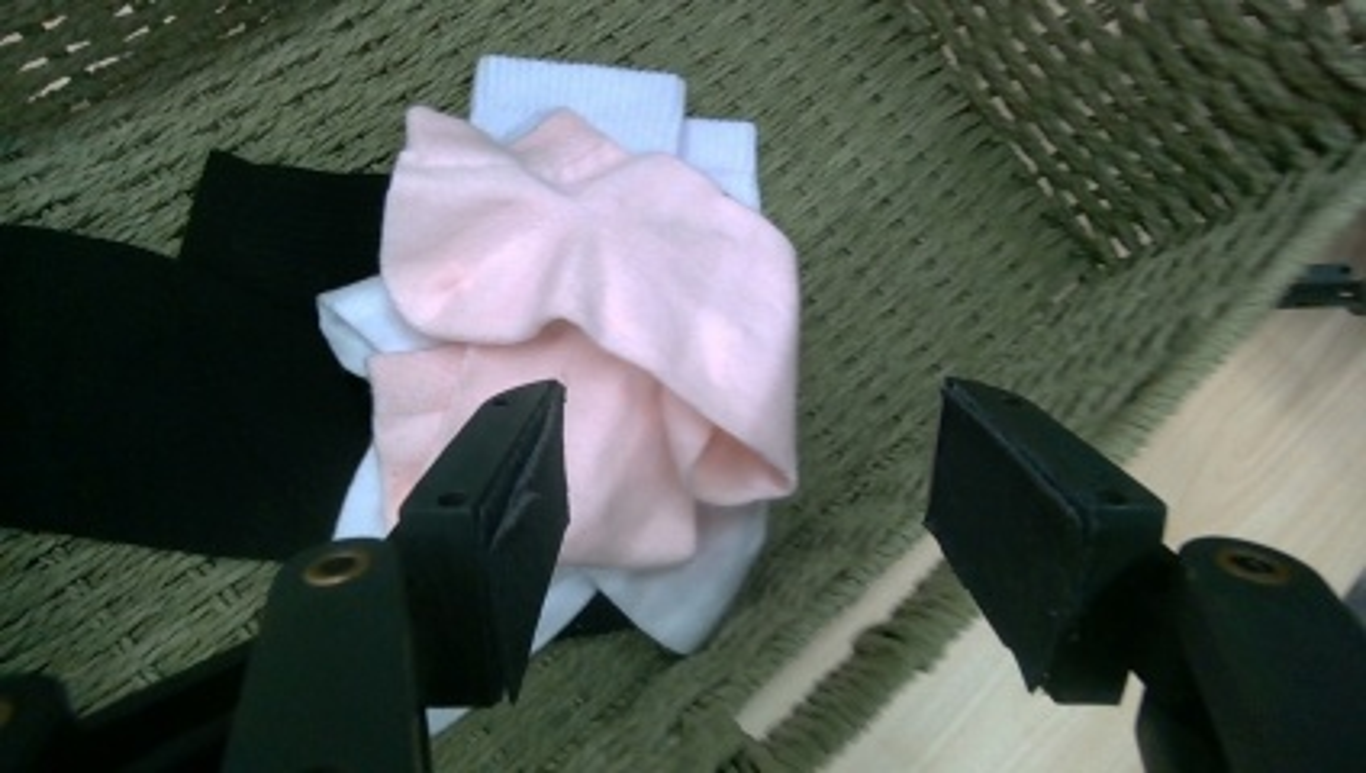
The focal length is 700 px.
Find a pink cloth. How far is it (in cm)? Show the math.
Pixel: (575, 262)
Edge pixels: (424, 334), (794, 342)
Span in the image = sqrt((794 - 424)^2 + (342 - 334)^2) = 370 px
Actual span ≈ 10.4 cm
Distance = focal length * actual span / span in the image = 700 * 10.4 / 370 = 19.7 cm
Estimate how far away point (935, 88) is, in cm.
28.1
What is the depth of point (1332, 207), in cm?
16.4
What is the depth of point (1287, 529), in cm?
28.8
